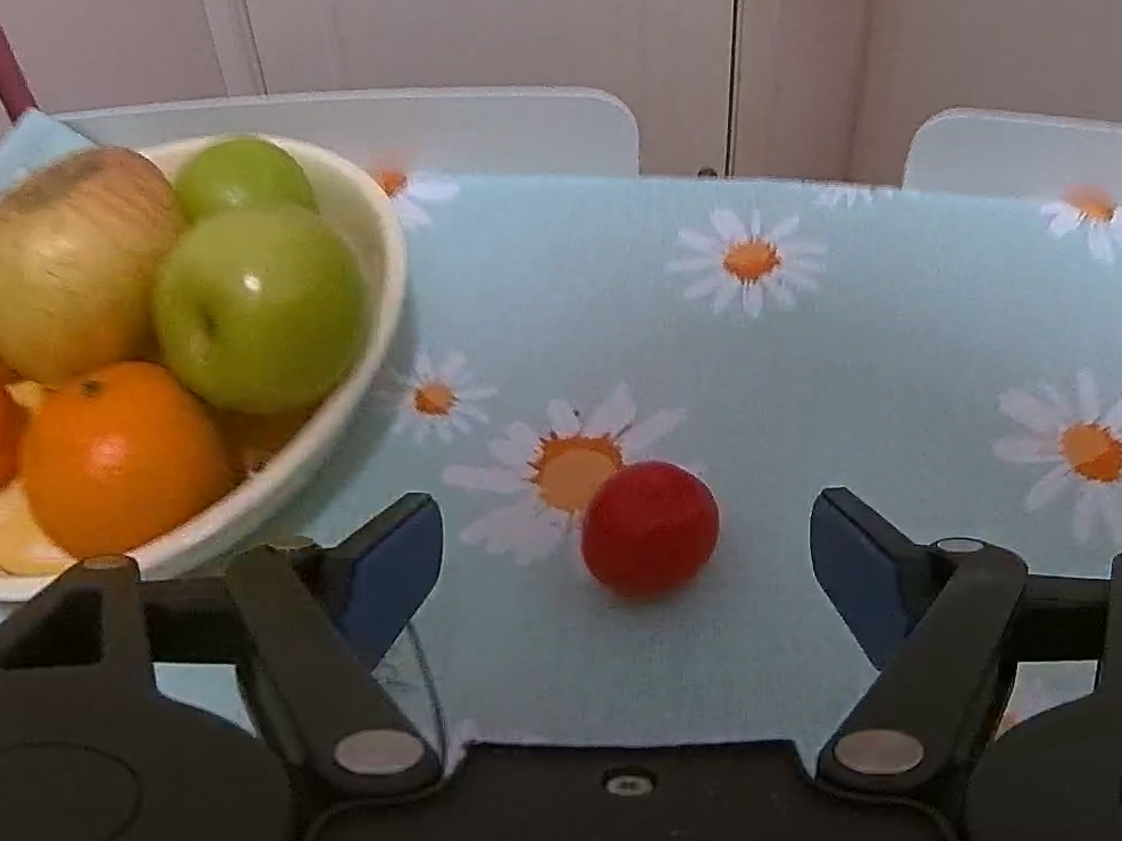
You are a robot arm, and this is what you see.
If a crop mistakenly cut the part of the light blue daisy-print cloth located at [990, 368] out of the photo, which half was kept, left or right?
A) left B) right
A
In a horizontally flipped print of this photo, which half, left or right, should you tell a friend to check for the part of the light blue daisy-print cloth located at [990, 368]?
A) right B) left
B
